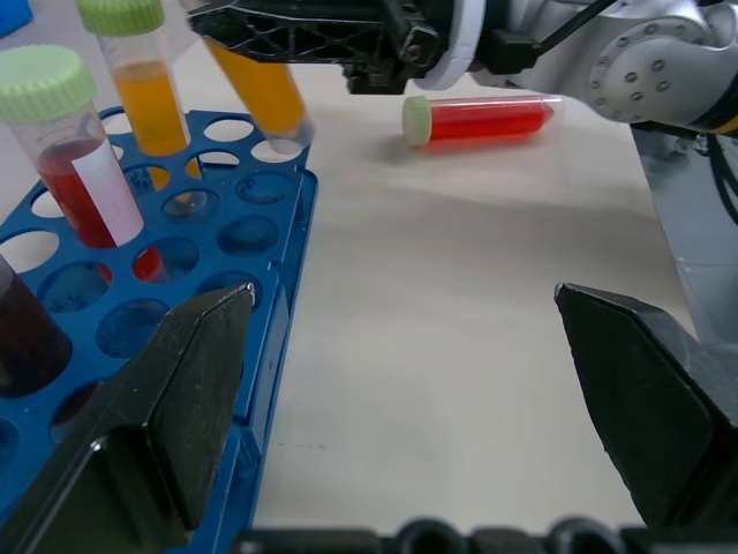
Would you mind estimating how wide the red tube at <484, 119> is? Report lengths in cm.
3.0 cm
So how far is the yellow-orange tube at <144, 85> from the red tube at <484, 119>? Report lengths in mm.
220 mm
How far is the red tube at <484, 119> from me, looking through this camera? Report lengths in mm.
324 mm
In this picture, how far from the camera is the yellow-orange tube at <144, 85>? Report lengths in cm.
21.7 cm
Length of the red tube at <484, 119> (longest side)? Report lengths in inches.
4.2 in
